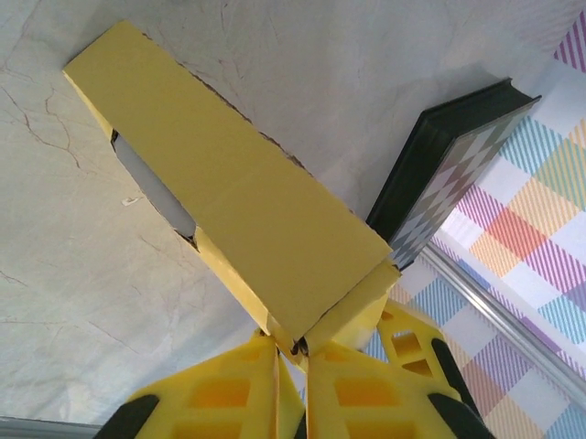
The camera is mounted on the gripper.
In this image, is the paper box at (230, 196) less than 2.2 cm from the tips of the fingers? Yes or no? no
